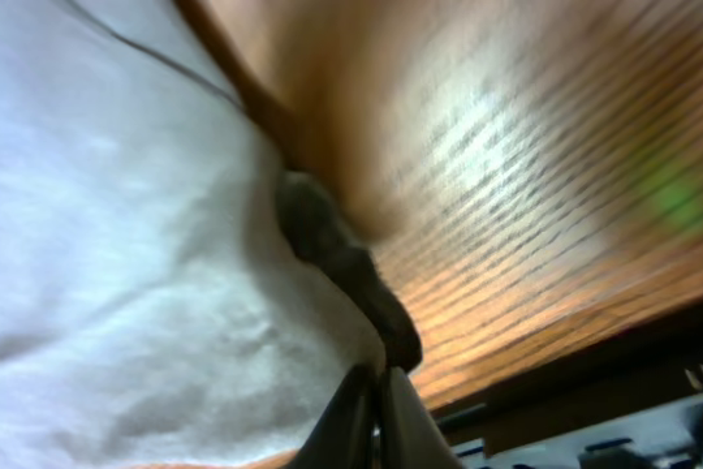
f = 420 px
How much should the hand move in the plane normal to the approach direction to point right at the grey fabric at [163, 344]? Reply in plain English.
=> Move 7.8 cm left and 3.1 cm down.
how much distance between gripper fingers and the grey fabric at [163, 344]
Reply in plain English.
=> That's about 9.8 cm.
